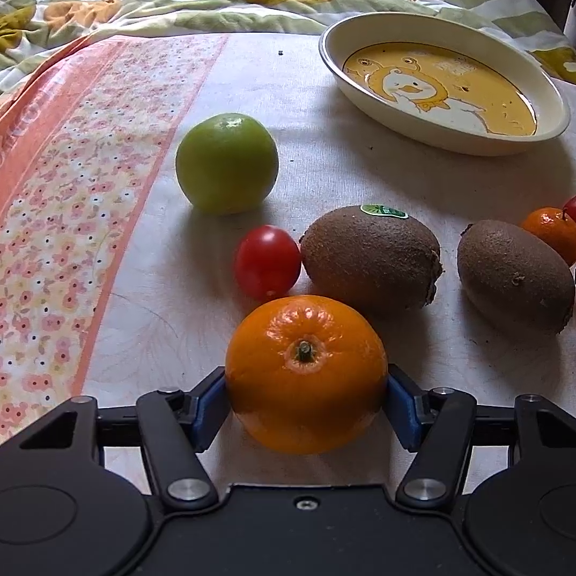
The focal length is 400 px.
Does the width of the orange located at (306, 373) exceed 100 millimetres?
no
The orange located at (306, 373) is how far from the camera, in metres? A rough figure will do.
0.12 metres from the camera.
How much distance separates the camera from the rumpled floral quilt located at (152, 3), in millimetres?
It's 768 millimetres away.
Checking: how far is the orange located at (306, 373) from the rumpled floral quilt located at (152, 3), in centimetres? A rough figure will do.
I get 105 centimetres.
